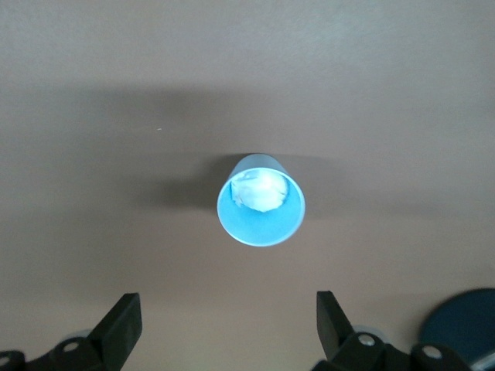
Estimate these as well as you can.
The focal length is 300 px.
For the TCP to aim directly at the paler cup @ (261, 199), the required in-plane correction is 24 mm to the right and 29 mm up.
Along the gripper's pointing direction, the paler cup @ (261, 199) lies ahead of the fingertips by 148 mm.
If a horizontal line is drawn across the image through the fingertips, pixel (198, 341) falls below it.
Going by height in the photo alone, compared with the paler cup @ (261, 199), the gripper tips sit lower.
